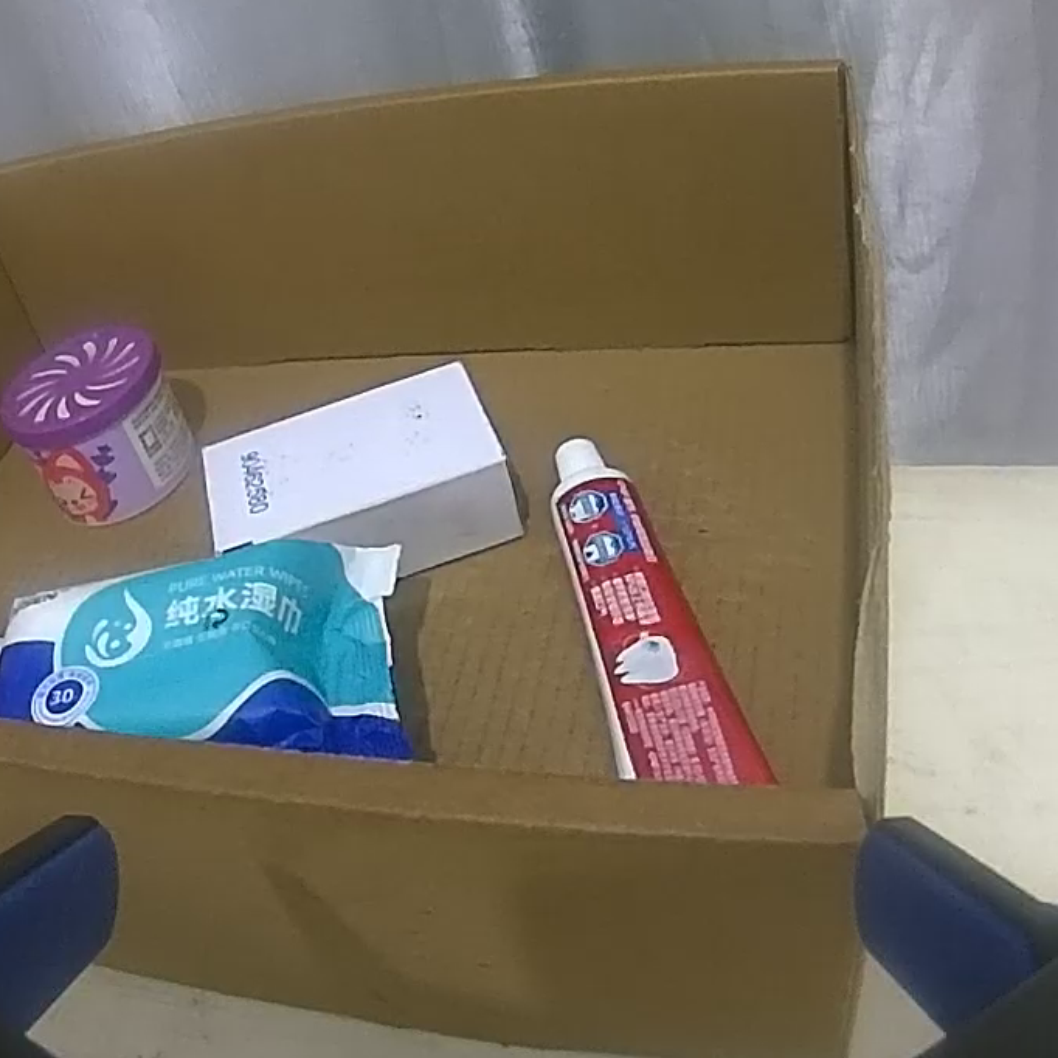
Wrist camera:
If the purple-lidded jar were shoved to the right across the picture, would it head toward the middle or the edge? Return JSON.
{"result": "the middle"}
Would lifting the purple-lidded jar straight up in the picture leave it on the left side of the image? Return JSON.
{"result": "yes"}
